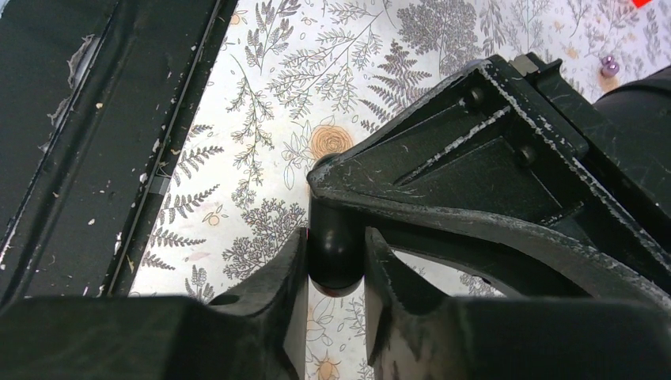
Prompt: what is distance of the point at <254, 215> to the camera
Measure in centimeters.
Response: 27cm

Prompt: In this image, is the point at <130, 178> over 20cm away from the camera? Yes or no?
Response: yes

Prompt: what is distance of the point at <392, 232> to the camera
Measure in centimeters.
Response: 16cm

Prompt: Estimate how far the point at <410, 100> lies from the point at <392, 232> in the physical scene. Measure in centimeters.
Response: 21cm

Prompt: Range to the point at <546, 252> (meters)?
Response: 0.10m

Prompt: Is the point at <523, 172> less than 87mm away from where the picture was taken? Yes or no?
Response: no

